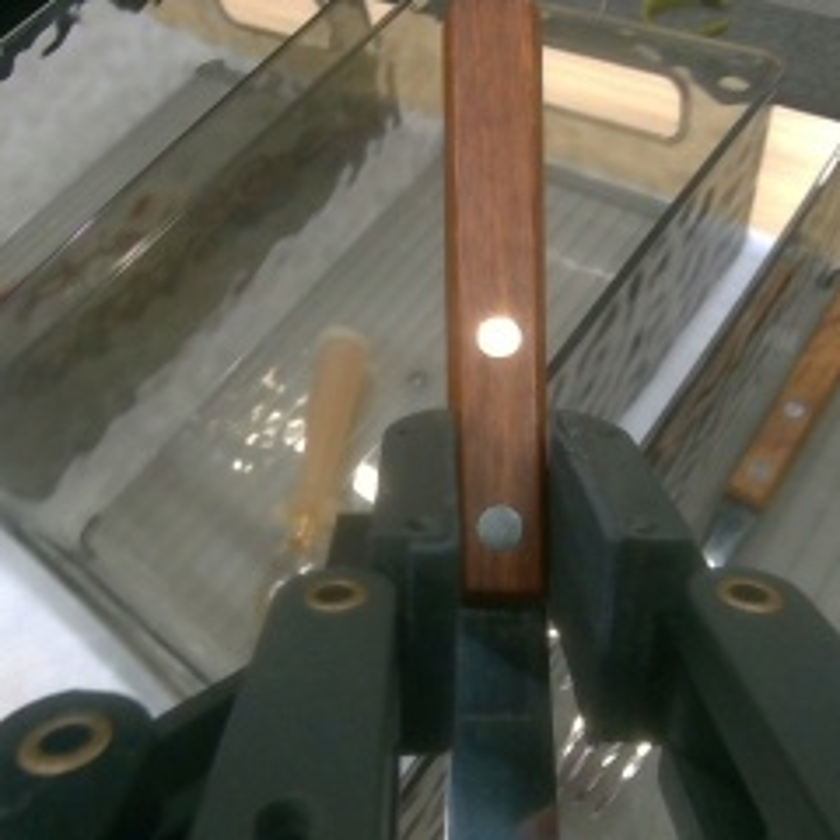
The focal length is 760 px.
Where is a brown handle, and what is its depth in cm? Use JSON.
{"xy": [491, 43], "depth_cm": 9.6}
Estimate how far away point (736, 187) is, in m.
0.262
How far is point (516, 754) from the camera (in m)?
0.082
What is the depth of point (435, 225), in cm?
34.5
